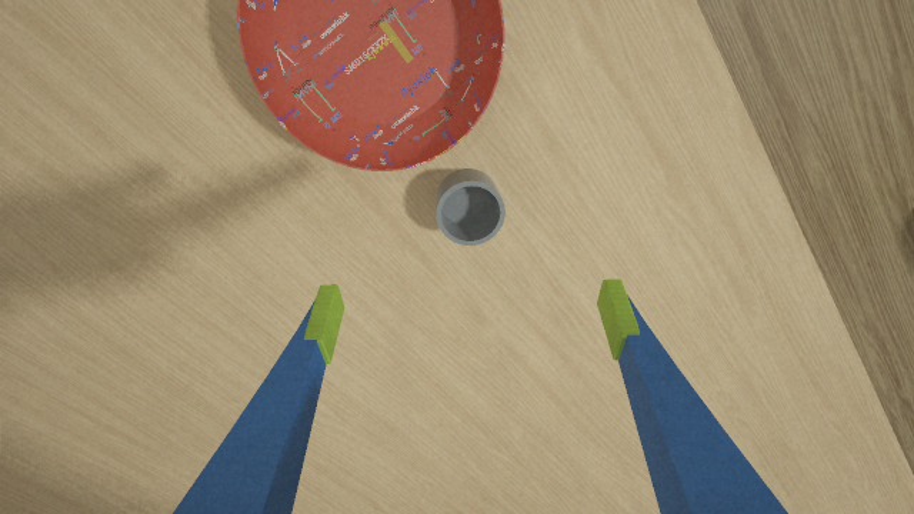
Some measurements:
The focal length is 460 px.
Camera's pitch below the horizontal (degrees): 63
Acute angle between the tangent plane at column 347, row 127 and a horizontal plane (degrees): 46
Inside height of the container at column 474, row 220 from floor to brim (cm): 2.4
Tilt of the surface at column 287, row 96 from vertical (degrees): 35
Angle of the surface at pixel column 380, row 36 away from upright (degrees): 90
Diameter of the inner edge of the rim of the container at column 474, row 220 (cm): 3.6
